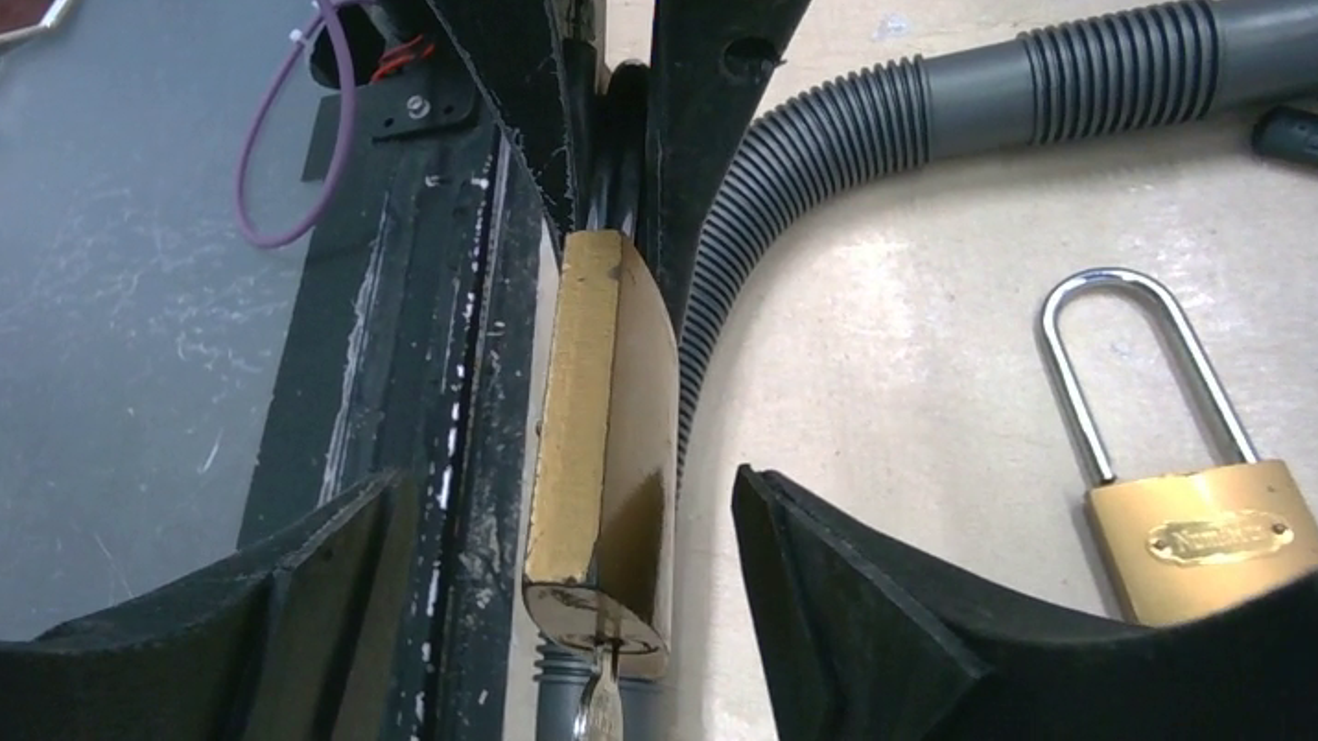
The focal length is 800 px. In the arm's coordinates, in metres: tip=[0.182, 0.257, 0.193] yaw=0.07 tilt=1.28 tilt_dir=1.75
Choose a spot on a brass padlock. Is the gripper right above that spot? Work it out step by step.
Brass padlock: pixel (1208, 533)
Where the gripper would land: (744, 635)
Offset right in the image ~ 0.150 m
Offset up in the image ~ 0.018 m
Image right, in the arm's axes = (cos(yaw), sin(yaw)) = (cos(0.07), sin(0.07)) = (0.998, 0.070)
Image up, in the arm's axes = (-sin(yaw), cos(yaw)) = (-0.070, 0.998)
Move = offset right * image right + offset up * image up = 0.150 * (0.998, 0.070) + 0.018 * (-0.070, 0.998) = (0.148, 0.028) m
New position = tip + move = (0.182, 0.257) + (0.148, 0.028) = (0.330, 0.285) m
Length of the move = sqrt(0.148**2 + 0.028**2) = 0.151 m
Lined up (within 0.02 m)? 0.151 >= 0.02, so no
